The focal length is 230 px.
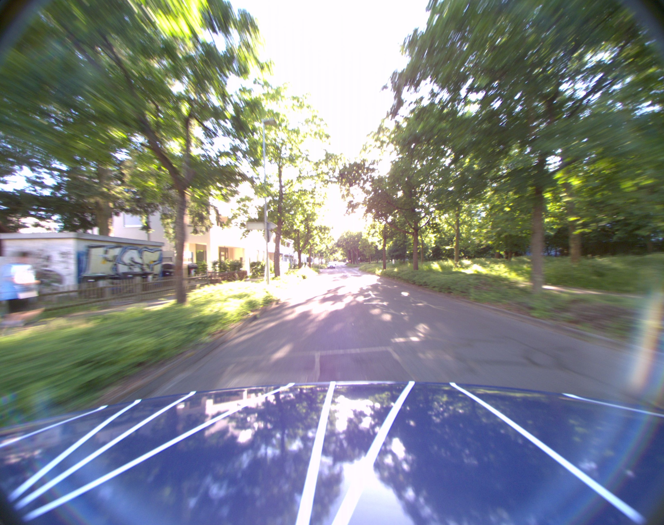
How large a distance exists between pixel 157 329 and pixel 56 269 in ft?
31.9

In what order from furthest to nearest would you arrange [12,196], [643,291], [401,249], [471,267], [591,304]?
[401,249] → [471,267] → [12,196] → [643,291] → [591,304]

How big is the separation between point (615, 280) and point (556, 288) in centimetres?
169

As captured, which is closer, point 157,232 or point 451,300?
point 451,300

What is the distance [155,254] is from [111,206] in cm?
485

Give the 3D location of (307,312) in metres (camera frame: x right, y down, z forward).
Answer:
(-0.91, 1.62, 8.04)

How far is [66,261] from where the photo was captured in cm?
958

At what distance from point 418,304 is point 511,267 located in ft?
44.1

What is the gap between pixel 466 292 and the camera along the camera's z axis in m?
8.91

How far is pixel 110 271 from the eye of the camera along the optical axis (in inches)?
436

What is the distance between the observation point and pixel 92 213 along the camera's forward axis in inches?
566

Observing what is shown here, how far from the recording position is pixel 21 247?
9.60 m

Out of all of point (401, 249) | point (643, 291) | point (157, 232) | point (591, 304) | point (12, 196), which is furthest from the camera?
point (401, 249)

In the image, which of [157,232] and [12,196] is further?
[157,232]

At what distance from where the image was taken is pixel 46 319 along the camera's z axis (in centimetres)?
647

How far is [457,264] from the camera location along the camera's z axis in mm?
23172

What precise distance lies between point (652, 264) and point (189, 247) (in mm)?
31492

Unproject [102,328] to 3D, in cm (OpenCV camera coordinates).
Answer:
(-443, 120, 446)

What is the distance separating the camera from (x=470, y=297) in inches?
337

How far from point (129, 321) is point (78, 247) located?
27.7ft

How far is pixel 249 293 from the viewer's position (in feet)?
29.0

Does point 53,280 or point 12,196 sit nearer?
point 53,280

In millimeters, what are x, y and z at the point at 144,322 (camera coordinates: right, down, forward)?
(-3836, 1169, 4727)
